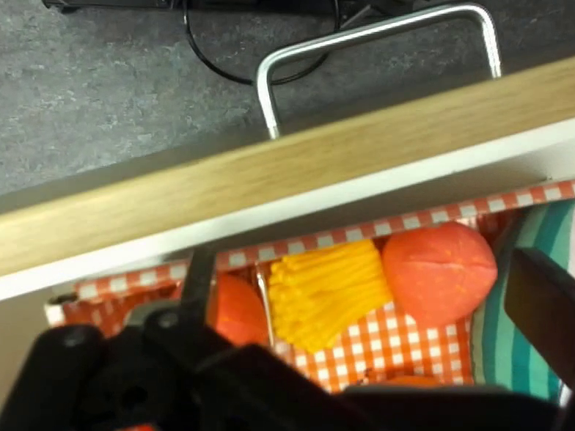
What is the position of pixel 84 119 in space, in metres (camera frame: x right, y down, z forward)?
(-0.379, -0.180, 0.978)

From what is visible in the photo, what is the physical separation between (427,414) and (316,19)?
0.981 meters

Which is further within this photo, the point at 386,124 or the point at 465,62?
the point at 465,62

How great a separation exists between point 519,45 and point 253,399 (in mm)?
1122

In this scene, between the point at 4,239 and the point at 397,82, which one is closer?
the point at 4,239

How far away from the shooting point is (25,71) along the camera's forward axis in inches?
37.28

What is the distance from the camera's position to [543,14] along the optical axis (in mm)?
1045

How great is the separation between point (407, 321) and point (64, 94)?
86.1cm

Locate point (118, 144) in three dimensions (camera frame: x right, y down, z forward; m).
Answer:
(-0.320, -0.134, 0.994)

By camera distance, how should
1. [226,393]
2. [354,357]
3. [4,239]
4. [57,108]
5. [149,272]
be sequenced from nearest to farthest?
[226,393], [4,239], [149,272], [354,357], [57,108]

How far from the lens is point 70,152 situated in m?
0.986

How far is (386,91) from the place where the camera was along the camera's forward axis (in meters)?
1.036

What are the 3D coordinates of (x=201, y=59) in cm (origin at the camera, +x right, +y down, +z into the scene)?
(-15.8, -28.7, 96.6)

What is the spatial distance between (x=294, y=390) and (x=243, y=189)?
9.0 centimetres

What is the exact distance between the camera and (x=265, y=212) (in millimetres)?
171

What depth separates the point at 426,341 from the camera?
0.310 meters

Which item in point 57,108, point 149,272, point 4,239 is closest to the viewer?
point 4,239

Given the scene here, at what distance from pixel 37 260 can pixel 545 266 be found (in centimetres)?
14.8

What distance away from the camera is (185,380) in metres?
0.102

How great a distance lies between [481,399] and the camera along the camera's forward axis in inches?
3.82

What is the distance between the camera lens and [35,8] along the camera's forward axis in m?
0.929

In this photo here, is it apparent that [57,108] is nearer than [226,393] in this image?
No

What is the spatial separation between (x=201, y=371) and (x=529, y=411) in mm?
56
